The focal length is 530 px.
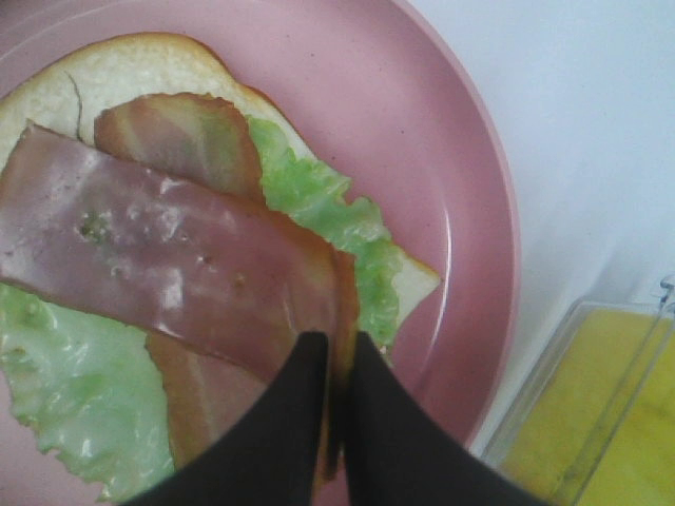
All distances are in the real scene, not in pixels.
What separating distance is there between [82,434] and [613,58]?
246 mm

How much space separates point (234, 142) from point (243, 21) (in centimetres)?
4.8

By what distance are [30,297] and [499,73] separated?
182mm

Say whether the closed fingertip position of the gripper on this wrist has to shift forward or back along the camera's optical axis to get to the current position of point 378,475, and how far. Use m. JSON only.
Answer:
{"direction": "back", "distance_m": 0.053}

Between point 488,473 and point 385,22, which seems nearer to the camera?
point 488,473

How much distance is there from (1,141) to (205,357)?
7.8 cm

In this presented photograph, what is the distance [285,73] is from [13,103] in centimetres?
8.1

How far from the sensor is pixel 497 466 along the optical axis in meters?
0.218

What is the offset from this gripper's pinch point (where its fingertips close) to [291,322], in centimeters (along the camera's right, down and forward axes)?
(-1.2, -0.8, 1.8)

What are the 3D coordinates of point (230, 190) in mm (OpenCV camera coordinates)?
(-31, -12, 152)

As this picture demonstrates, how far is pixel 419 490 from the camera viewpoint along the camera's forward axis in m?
0.062

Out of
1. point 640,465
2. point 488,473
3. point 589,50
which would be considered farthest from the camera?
point 589,50

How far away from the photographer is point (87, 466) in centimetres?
14.4

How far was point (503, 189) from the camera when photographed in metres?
0.182

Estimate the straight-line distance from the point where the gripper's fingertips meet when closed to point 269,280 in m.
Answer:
0.033

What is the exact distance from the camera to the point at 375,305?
17.0 centimetres

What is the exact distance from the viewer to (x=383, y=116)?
7.53 inches

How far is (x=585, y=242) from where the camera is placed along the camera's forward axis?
0.233 meters

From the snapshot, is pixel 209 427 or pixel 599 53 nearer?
pixel 209 427

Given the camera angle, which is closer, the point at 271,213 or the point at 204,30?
the point at 271,213

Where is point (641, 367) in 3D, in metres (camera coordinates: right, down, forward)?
(0.106, 0.047, 0.186)

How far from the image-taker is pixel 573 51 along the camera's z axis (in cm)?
22.5

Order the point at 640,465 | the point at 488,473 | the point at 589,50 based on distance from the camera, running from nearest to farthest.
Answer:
the point at 488,473 → the point at 640,465 → the point at 589,50

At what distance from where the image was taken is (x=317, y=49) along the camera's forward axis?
0.597 feet

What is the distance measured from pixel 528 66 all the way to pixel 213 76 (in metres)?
0.133

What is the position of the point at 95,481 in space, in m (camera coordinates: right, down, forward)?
(-0.066, 0.067, 0.145)

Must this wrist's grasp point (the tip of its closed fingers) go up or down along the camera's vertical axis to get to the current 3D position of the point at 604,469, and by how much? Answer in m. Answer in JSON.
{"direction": "down", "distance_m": 0.046}
